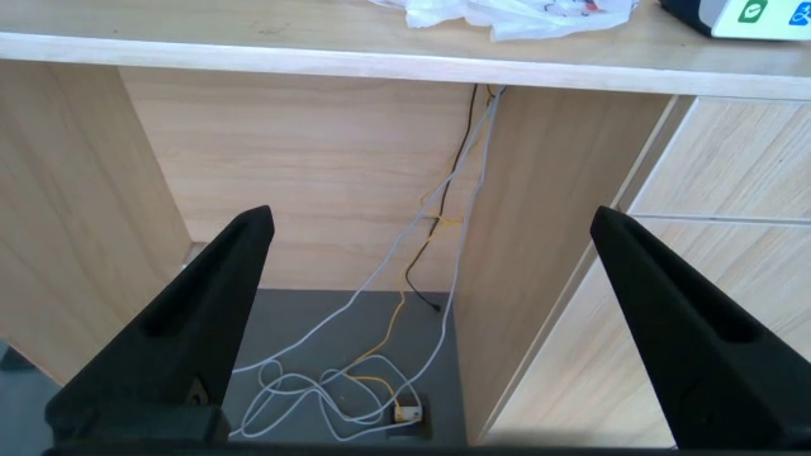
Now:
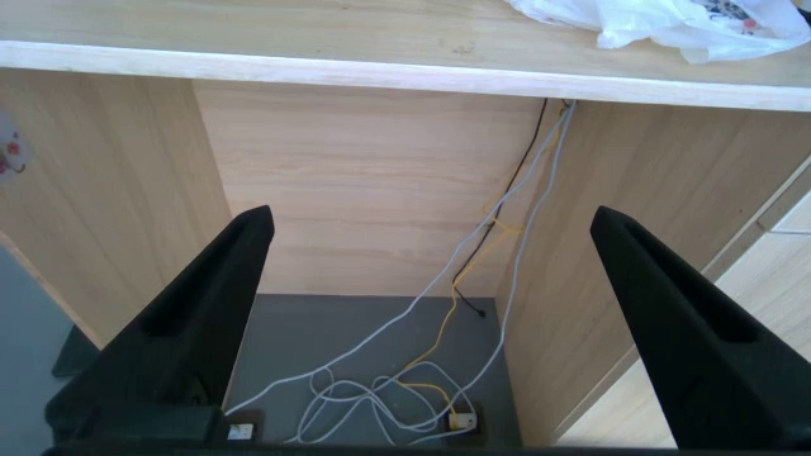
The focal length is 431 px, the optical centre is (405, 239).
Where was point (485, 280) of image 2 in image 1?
[439, 274]
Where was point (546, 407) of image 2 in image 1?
[482, 399]
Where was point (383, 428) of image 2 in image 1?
[327, 421]
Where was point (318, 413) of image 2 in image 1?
[264, 406]
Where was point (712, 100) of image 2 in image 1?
[498, 76]
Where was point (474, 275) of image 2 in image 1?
[427, 269]
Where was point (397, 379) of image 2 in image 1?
[346, 372]
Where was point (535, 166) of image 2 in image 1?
[472, 158]
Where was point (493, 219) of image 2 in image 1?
[437, 212]
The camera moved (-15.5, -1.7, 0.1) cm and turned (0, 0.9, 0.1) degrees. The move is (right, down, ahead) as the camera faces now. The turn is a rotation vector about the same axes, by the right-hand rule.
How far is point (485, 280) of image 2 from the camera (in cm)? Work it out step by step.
In image 1: (439, 274)
Lens distortion: small
Corrected for the turn = (439, 274) rotated by (0, -0.9, -0.1) degrees = (432, 274)
Parallax in x = 432 - 485 = -53 px
Pixels from centre = 432 - 405 = 27 px
Depth = (focal length * move right - pixels from centre * move ahead) / parallax = (431 * (-15.5) - 27 * 0.1) / (-53) = (-6680.5 - 2.7) / (-53) = -6683.2 / (-53) = 126.1 cm
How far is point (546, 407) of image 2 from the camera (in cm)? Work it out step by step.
In image 1: (482, 399)
Lens distortion: small
Corrected for the turn = (482, 399) rotated by (0, -0.9, -0.1) degrees = (475, 398)
Parallax in x = 475 - 546 = -71 px
Pixels from centre = 475 - 405 = 70 px
Depth = (focal length * move right - pixels from centre * move ahead) / parallax = (431 * (-15.5) - 70 * 0.1) / (-71) = (-6680.5 - 7) / (-71) = -6687.5 / (-71) = 94.2 cm
